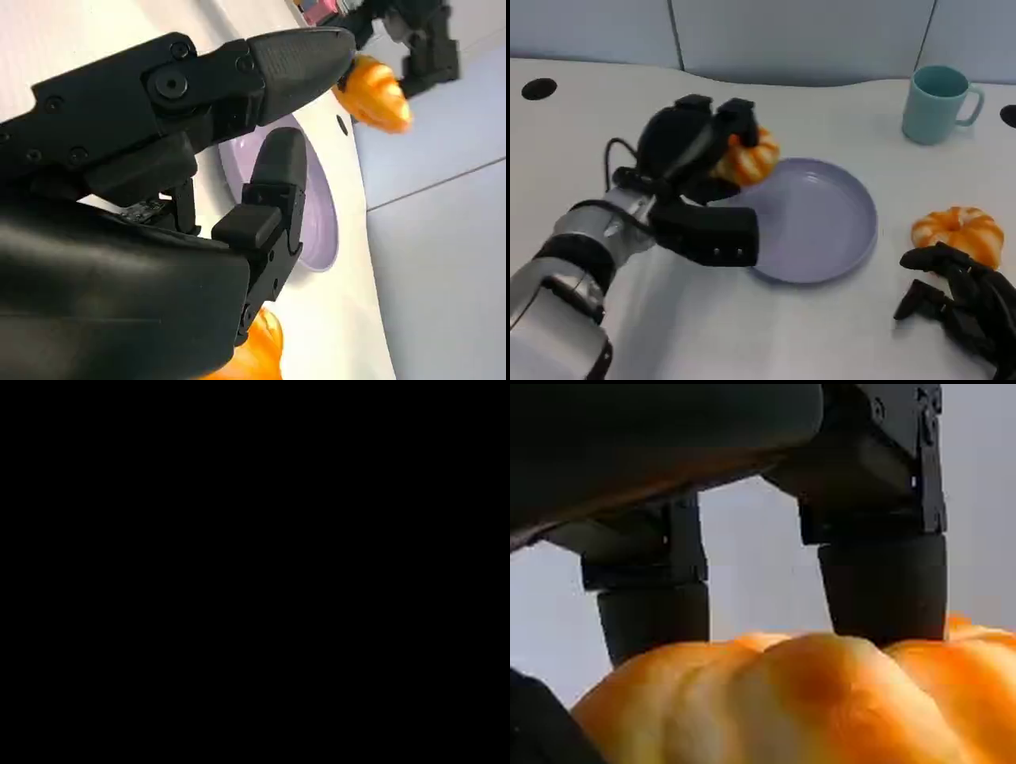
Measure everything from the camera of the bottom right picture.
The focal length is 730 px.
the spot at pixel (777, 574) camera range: 42.8 cm
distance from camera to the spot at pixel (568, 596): 46.5 cm
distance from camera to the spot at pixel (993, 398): 38.7 cm
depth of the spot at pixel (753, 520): 42.4 cm
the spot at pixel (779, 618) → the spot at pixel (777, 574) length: 2.7 cm
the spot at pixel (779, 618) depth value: 43.4 cm
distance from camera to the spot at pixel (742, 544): 42.8 cm
